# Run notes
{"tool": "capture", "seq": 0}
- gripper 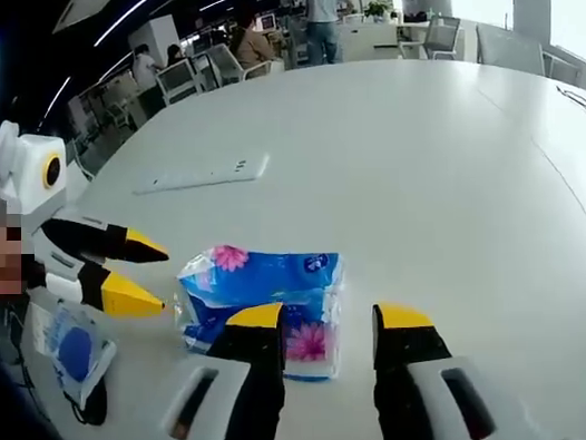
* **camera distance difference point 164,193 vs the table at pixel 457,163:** 4.9 inches
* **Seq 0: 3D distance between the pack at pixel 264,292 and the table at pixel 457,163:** 10.4 inches
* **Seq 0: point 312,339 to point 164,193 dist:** 13.2 inches
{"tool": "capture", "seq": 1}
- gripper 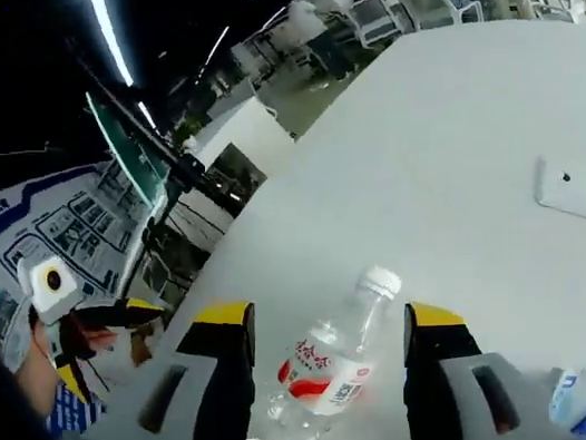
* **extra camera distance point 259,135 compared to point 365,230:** 58.8 inches
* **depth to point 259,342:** 9.7 inches
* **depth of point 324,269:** 9.6 inches
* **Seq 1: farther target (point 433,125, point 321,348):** Point 433,125
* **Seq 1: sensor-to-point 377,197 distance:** 9.8 inches
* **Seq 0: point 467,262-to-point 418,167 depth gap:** 3.4 inches
